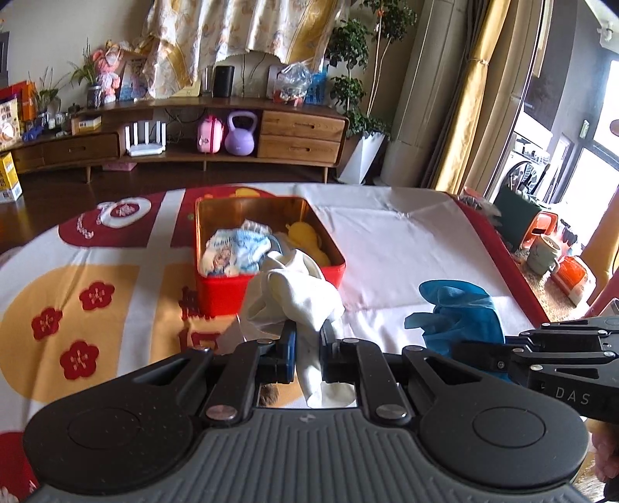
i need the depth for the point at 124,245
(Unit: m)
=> Its depth is about 0.39 m.
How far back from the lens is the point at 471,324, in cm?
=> I'd say 16 cm.
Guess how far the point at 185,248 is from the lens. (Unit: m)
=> Roughly 0.42 m from the viewpoint.
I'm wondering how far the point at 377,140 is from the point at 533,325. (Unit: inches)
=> Best guess: 64 in.
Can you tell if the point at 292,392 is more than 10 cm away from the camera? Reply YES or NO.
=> YES.
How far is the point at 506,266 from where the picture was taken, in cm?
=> Maybe 51 cm.
